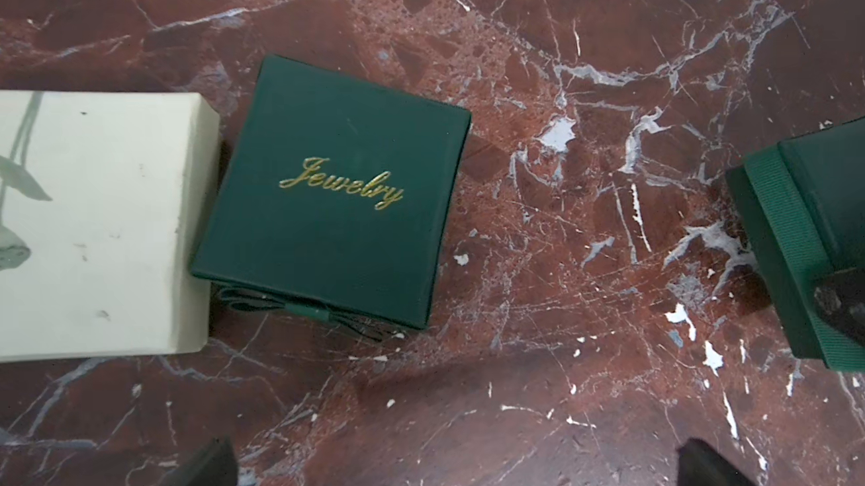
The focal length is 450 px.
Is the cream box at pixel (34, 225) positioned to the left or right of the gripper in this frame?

left

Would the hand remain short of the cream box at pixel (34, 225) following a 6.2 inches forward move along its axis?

no

